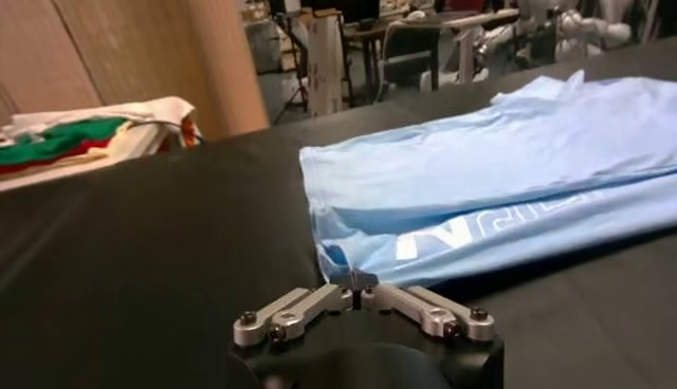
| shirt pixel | [497, 169] |
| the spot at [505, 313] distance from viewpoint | 22.6 centimetres |
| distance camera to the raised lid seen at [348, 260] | not in frame |
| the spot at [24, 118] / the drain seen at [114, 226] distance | drain not found |
